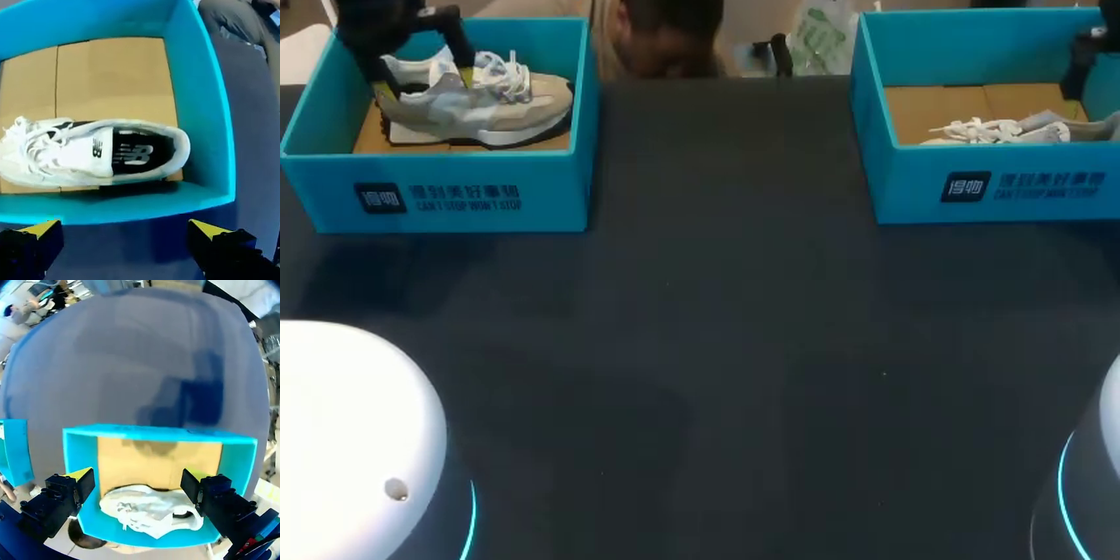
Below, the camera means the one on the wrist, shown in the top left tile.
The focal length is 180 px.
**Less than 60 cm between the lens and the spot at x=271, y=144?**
yep

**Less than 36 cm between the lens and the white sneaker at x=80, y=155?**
yep

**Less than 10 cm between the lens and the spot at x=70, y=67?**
nope

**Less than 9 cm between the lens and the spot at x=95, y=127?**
nope

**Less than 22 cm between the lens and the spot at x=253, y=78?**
nope

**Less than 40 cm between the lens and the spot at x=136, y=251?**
yep

